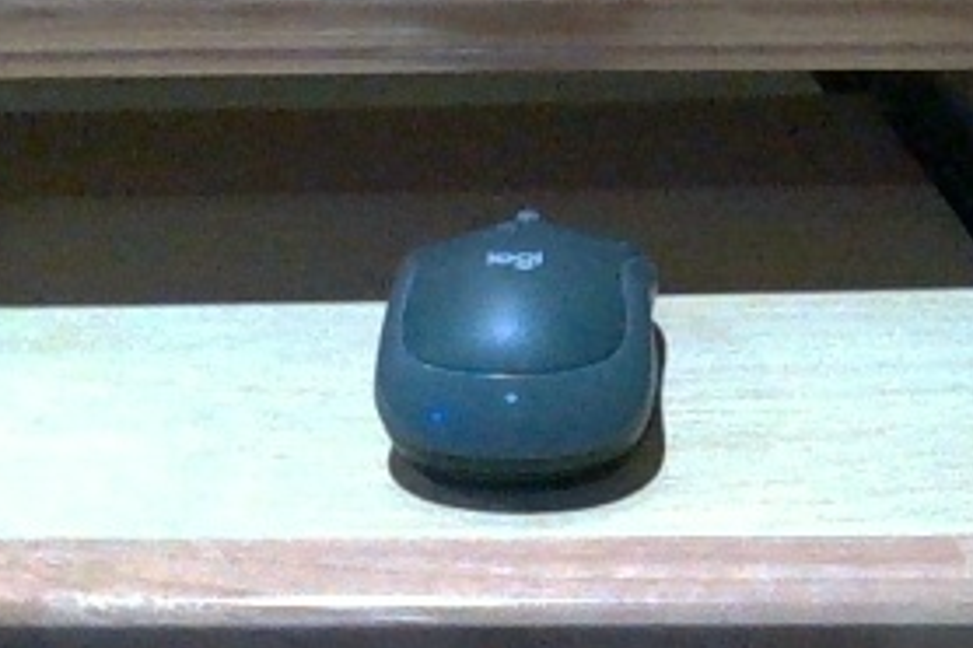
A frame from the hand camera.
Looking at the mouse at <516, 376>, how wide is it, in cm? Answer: 5.4 cm
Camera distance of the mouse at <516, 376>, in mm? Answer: 257 mm
